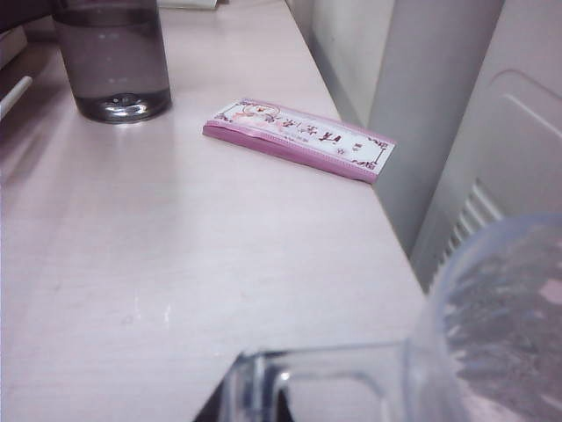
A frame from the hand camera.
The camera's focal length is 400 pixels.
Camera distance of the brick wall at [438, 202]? I don't see any brick wall in this image.
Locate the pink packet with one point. [299, 138]
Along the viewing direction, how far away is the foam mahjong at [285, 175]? I can't see the foam mahjong here.
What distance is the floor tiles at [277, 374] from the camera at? I don't see any floor tiles in this image.
